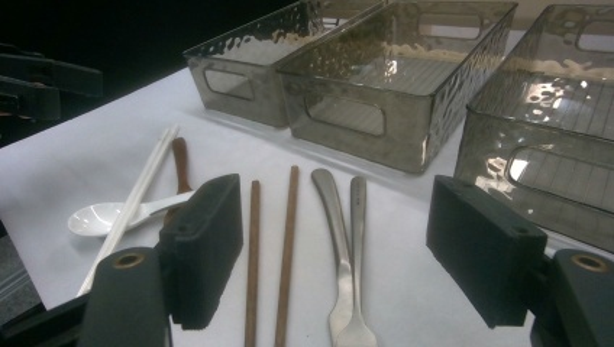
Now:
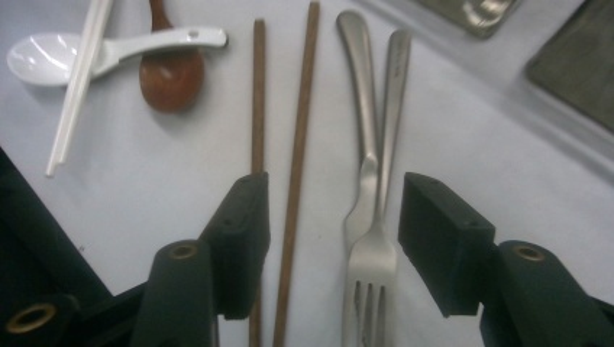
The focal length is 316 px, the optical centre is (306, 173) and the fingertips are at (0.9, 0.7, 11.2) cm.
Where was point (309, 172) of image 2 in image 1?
[295, 281]
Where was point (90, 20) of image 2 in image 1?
[134, 191]
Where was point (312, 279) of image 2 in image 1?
out of view
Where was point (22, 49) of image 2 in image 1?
[82, 213]
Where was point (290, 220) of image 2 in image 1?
[280, 323]
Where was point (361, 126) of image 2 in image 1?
[334, 240]
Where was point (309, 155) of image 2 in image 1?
[294, 268]
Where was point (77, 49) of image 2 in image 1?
[120, 210]
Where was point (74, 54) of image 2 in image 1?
[118, 212]
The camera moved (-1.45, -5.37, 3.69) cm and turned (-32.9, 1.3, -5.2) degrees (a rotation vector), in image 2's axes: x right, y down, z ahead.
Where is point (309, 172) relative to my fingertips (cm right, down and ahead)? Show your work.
Match in image 1: (295, 281)
Lens distortion: small
Without the rotation = (295, 281) rotated by (32.9, -1.3, 5.2) degrees = (287, 93)
Shift in y = 93 − 172 = -79 px
Pixels from centre = 93 − 173 = -80 px
Depth = (focal length × move down − pixels from centre × move ahead) ÷ shift = (316 × (-5.37) − (-80) × 3.69) ÷ (-79) = (-1696.92 − (-295.2)) ÷ (-79) = -1401.72 ÷ (-79) = 17.7 cm
Right of the camera = (x − centre x) × depth ÷ focal length = (309 − 306) × 17.7 ÷ 316 = 0.2 cm
Down from the camera = (y − centre y) × depth ÷ focal length = (172 − 173) × 17.7 ÷ 316 = -0.1 cm
Offset = (right, down, depth) − fingertips = (0.2, -0.1, 17.7) − (0.9, 0.7, 11.2) = (-0.7, -0.8, 6.5) cm
Would the fingertips close on that exact spot? no
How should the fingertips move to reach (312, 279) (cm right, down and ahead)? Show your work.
Match in image 1: out of view, so can't triangulate
Estimated depth ≈ 16.1 cm
Right of the camera = (x − centre x) × depth ÷ focal length = (312 − 306) × 16.1 ÷ 316 = 0.3 cm
Down from the camera = (y − centre y) × depth ÷ focal length = (279 − 173) × 16.1 ÷ 316 = 5.4 cm
Offset = (right, down, depth) − fingertips = (0.3, 5.4, 16.1) − (0.9, 0.7, 11.2) = (-0.6, 4.7, 4.9) cm
Would the fingertips close on that exact spot? no
